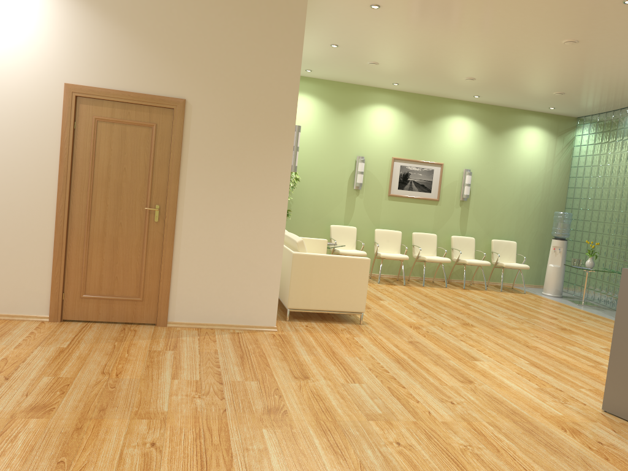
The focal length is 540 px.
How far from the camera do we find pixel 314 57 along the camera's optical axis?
7.94 m

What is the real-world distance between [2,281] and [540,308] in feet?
23.4

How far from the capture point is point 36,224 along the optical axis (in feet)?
15.8

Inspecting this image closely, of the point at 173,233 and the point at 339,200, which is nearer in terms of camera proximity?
the point at 173,233

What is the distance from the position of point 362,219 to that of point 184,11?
5517mm

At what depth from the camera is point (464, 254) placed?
9.99m

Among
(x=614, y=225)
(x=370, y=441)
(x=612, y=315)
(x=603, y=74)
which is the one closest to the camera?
(x=370, y=441)

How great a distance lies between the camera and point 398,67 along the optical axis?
26.2ft

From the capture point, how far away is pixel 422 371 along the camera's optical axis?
4.54 m

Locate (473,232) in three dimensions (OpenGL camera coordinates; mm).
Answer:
(2993, 63, -10227)

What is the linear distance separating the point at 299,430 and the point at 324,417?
0.28 meters

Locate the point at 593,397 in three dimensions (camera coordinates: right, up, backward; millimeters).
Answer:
(2231, -1291, -4344)

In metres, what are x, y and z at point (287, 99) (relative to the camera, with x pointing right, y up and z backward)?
(-0.25, 1.29, -5.17)

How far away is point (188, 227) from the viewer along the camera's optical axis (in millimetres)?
5085

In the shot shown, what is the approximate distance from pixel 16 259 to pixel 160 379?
2.03 metres

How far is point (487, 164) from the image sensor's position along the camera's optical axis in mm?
10157

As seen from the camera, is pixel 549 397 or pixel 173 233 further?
pixel 173 233

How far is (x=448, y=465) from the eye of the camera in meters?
2.94

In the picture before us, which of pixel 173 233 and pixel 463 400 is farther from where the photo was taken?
pixel 173 233

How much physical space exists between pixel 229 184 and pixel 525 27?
140 inches

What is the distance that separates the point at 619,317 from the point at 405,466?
214 centimetres

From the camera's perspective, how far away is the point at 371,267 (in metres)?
9.55

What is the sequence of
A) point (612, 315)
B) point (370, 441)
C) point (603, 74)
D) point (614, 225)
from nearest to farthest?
point (370, 441)
point (603, 74)
point (612, 315)
point (614, 225)
